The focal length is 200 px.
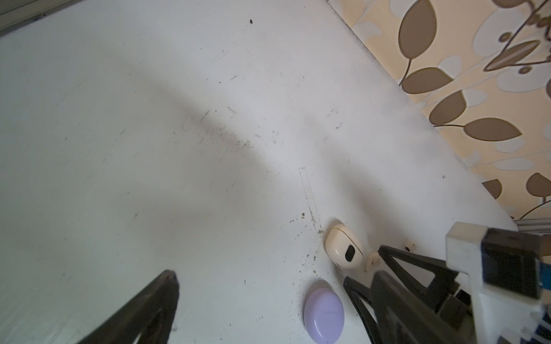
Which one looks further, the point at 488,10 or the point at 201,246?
the point at 488,10

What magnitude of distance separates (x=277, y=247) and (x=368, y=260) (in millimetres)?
152

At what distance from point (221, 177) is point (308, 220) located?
122mm

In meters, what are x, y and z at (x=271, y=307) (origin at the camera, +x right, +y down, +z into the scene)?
(-0.004, 0.130, 0.205)

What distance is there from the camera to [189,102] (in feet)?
0.72

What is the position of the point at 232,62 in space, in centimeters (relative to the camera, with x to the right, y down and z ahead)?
(-5.7, -13.7, 26.2)

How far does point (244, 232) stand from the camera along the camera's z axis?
21.1cm

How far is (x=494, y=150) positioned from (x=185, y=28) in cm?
81.0

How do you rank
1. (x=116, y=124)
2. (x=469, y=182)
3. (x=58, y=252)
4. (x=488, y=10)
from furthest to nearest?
1. (x=469, y=182)
2. (x=488, y=10)
3. (x=116, y=124)
4. (x=58, y=252)

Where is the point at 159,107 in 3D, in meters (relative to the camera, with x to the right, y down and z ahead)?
(-0.119, -0.062, 0.201)

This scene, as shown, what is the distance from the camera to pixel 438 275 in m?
0.21

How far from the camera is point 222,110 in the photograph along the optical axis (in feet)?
0.78

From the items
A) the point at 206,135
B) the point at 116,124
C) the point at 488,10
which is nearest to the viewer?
the point at 116,124

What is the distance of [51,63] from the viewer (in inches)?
6.58

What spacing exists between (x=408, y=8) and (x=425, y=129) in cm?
26.8

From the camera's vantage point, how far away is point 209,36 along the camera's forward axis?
0.834 ft

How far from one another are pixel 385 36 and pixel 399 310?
572 mm

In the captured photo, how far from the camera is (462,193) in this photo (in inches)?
20.62

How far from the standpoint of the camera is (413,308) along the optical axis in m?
0.07

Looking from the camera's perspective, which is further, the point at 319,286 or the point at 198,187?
the point at 319,286

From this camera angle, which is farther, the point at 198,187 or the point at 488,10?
the point at 488,10

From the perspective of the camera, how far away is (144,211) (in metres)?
0.17

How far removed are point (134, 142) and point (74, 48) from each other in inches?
3.75
